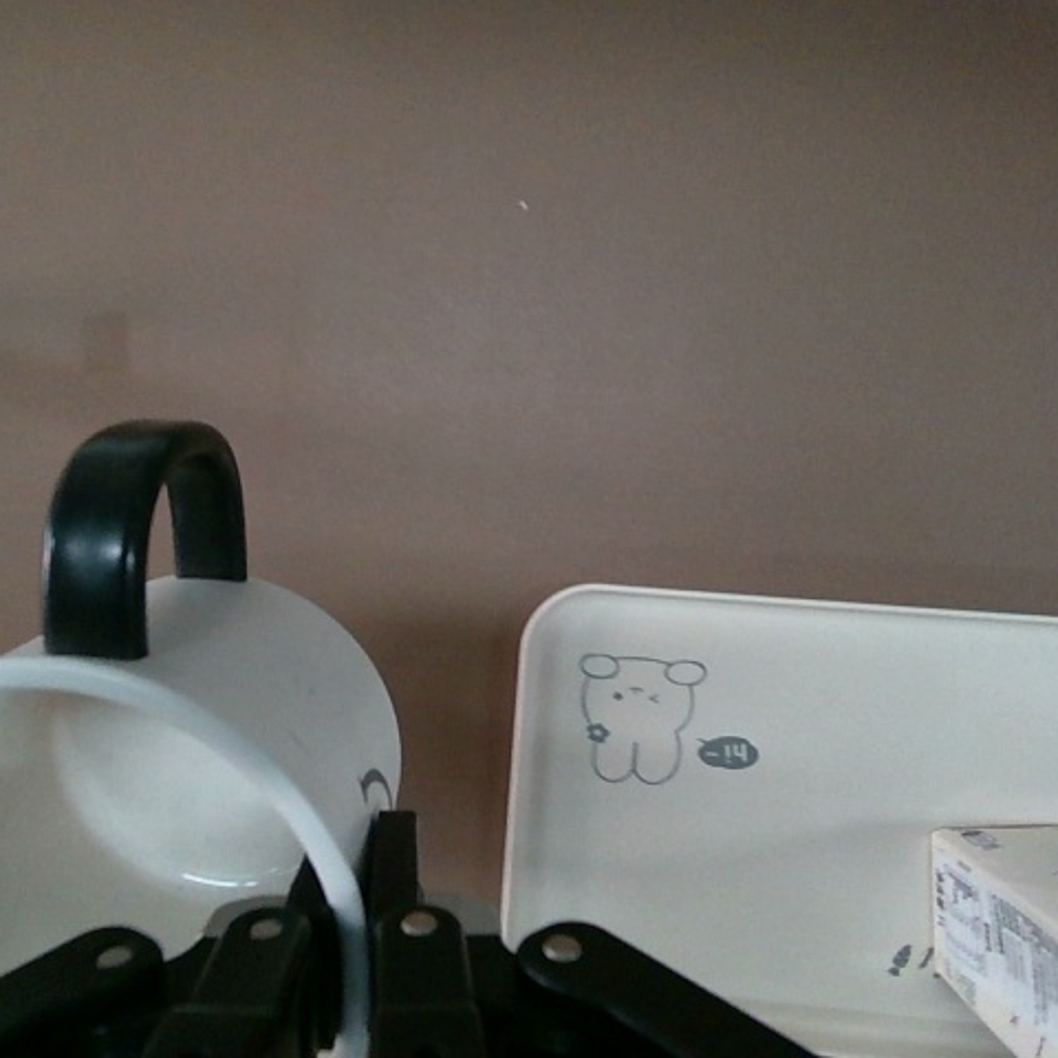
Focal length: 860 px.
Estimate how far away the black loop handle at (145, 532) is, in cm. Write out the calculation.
True size ≈ 3.7 cm
Edges: (145, 422), (145, 655)
Apparent size = 655 - 422 = 233 px
Distance from the camera = focal length × true size / apparent size = 860 × 3.7 / 233 = 13.7 cm
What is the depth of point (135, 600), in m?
0.122
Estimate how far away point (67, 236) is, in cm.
42.1
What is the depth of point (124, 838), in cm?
18.9
